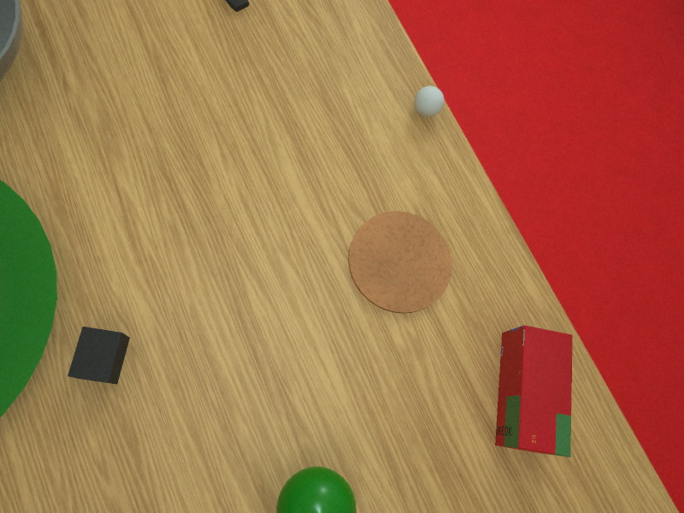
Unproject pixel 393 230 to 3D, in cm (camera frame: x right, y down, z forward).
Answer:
(4.7, -2.4, 46.2)

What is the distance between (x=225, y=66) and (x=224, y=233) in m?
0.171

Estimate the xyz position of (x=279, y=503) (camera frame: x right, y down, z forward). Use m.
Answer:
(-0.043, 0.170, 0.353)

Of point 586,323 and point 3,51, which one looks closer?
point 3,51

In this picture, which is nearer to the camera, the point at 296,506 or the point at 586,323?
the point at 296,506

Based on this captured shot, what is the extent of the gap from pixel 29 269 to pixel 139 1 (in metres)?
0.282

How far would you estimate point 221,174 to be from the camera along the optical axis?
0.457 meters

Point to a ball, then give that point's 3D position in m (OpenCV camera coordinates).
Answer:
(428, 101), at (0.082, -0.147, 0.483)

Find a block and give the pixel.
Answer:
(99, 356)

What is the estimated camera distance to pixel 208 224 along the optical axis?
441mm

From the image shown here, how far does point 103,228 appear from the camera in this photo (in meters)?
0.427

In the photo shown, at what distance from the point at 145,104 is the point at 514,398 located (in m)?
0.408

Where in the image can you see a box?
(535, 391)

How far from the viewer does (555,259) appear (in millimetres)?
1351

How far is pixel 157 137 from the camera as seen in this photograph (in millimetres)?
458

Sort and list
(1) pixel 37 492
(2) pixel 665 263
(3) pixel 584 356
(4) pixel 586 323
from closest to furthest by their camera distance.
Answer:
(1) pixel 37 492 < (3) pixel 584 356 < (4) pixel 586 323 < (2) pixel 665 263

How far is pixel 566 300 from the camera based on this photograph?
132.0cm

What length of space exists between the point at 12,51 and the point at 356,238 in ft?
1.045

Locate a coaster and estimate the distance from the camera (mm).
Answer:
[399,262], 453 mm

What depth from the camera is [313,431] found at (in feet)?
1.325

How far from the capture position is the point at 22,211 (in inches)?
15.95
